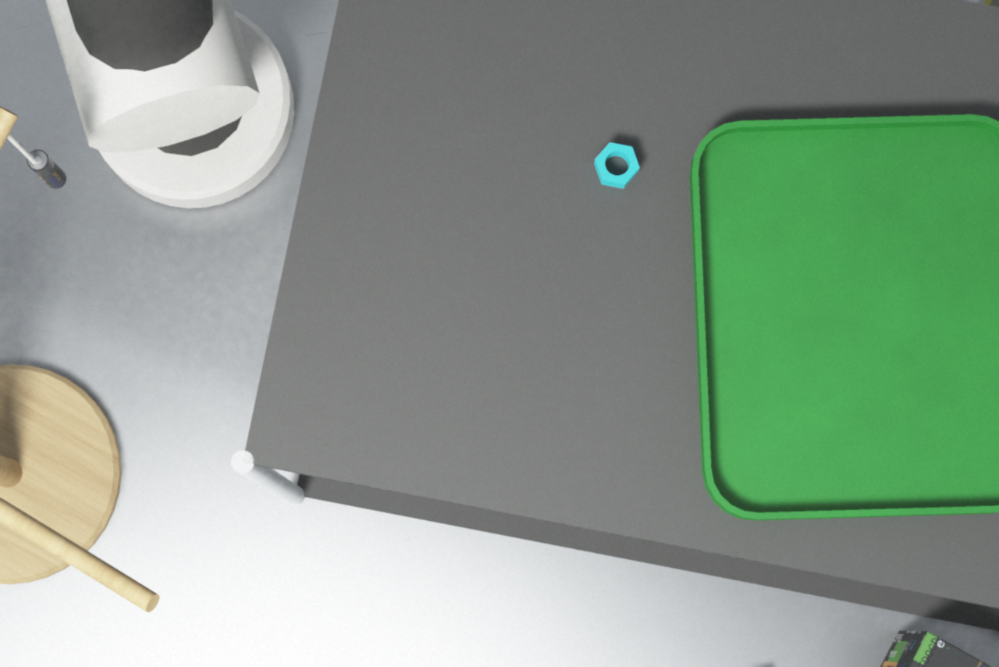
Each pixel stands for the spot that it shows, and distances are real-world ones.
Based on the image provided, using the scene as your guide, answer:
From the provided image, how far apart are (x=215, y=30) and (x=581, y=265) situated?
0.808 feet

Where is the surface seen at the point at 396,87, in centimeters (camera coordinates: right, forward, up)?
(-5.2, 103.8, 12.3)

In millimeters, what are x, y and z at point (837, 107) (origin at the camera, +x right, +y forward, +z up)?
(169, 1037, 113)

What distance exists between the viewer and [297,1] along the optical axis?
133.2cm

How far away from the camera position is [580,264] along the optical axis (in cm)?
102.6

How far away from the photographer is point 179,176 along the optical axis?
4.200 ft

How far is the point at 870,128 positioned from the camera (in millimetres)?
1033

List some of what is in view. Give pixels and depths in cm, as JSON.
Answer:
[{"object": "nut", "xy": [620, 152], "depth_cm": 102.5}]

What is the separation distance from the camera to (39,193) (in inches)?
51.74

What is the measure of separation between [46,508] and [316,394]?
0.327 m

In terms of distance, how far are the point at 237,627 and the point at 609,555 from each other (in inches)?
9.19

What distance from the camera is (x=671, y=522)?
3.310 ft

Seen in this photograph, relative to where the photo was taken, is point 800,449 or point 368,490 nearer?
point 800,449

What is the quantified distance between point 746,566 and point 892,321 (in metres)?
0.298

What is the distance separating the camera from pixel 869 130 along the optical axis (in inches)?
40.66

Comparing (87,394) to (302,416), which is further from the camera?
(87,394)

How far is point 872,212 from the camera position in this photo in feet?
3.370
